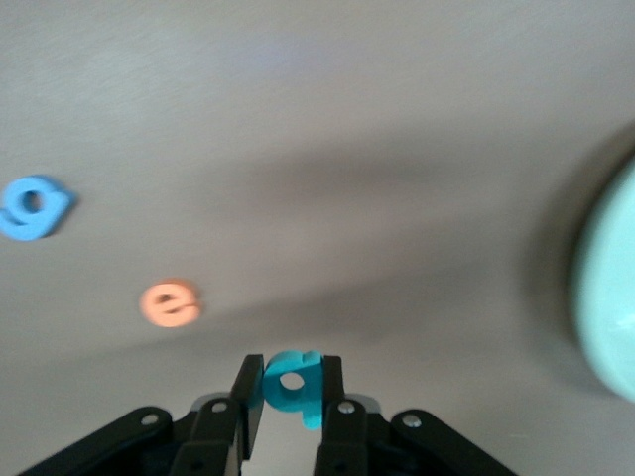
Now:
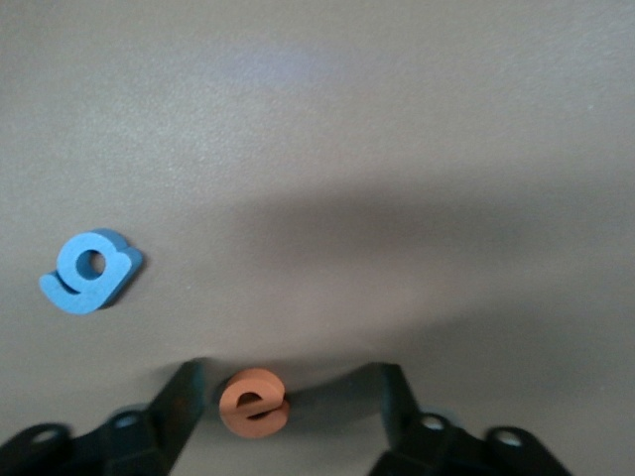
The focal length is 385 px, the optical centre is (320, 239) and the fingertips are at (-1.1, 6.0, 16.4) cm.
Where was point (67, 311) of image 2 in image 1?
[15, 239]
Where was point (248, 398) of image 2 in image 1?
[166, 298]
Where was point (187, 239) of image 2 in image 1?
[109, 182]
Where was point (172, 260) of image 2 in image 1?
[100, 198]
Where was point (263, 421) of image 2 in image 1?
[177, 314]
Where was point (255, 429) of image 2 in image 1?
[170, 320]
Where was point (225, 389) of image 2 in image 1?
[146, 292]
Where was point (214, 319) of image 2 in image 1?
[138, 242]
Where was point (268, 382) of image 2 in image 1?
[183, 286]
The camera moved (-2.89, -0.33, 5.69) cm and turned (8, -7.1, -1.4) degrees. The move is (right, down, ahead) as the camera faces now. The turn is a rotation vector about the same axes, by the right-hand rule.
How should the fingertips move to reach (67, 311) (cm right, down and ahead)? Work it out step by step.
Same point in image 1: (15, 239)
Lens distortion: small
With the camera's turn undone = (15, 239) rotated by (-8, 7.1, 1.4) degrees = (83, 285)
Disparity in y = 285 - 311 = -26 px
Pixels from centre = 285 - 239 = 46 px
Depth = (focal length * move down - pixels from centre * move ahead) / disparity = (385 * (-0.33) - 46 * 5.69) / (-26) = (-127.05 - 261.74) / (-26) = -388.79 / (-26) = 15.0 cm
Right of the camera = (x - centre x) * depth / focal length = (67 - 320) * 15.0 / 385 = -9.9 cm
Down from the camera = (y - centre y) * depth / focal length = (311 - 239) * 15.0 / 385 = 2.8 cm
Offset = (right, down, depth) - fingertips = (-9.9, 2.8, 15.0) - (-1.1, 6.0, 16.4) = (-8.8, -3.2, -1.4) cm
Would the fingertips close on that exact spot? no
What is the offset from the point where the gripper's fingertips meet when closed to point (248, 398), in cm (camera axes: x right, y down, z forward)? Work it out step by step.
Same point in image 1: (166, 298)
Lens distortion: small
With the camera's turn undone = (166, 298) rotated by (-8, 7.1, 1.4) degrees = (213, 348)
Disparity in y = 348 - 398 = -50 px
Pixels from centre = 348 - 239 = 109 px
Depth = (focal length * move down - pixels from centre * move ahead) / disparity = (385 * (-0.33) - 109 * 5.69) / (-50) = (-127.05 - 620.21) / (-50) = -747.26 / (-50) = 14.9 cm
Right of the camera = (x - centre x) * depth / focal length = (248 - 320) * 14.9 / 385 = -2.8 cm
Down from the camera = (y - centre y) * depth / focal length = (398 - 239) * 14.9 / 385 = 6.2 cm
Offset = (right, down, depth) - fingertips = (-2.8, 6.2, 14.9) - (-1.1, 6.0, 16.4) = (-1.7, 0.2, -1.5) cm
Would the fingertips close on that exact spot? yes
